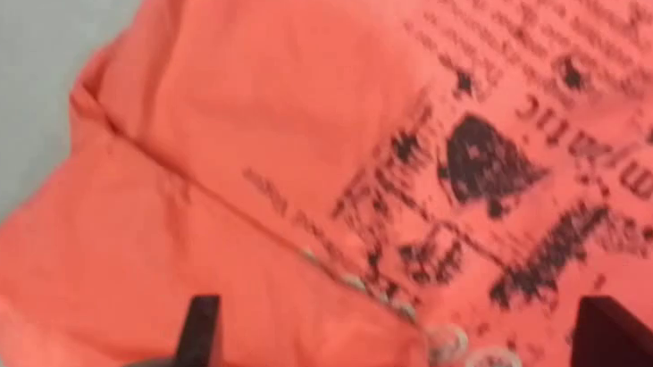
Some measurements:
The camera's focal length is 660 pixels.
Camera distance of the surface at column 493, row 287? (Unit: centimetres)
32.4cm
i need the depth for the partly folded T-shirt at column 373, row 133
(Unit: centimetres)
31.4cm
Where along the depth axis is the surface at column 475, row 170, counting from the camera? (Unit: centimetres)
30.9cm
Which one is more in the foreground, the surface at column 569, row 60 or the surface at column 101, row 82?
the surface at column 569, row 60
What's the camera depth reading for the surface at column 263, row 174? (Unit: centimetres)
33.2cm
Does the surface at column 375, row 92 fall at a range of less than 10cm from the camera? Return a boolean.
false
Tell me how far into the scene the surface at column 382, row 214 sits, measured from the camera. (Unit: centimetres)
32.5cm
